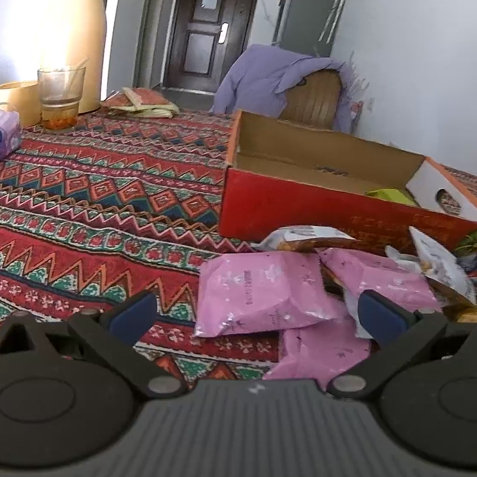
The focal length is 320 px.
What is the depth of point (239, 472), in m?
0.036
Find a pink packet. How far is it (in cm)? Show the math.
Location: (259, 291)
Endpoints: (197, 297), (323, 285)
Apparent span = sqrt((323 - 197)**2 + (297 - 285)**2) = 127 px
Real span ~ 8.2 cm
Depth = focal length * real span / apparent span = 320 * 8.2 / 127 = 20.7 cm
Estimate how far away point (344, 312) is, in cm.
19.6
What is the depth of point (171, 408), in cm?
5.0
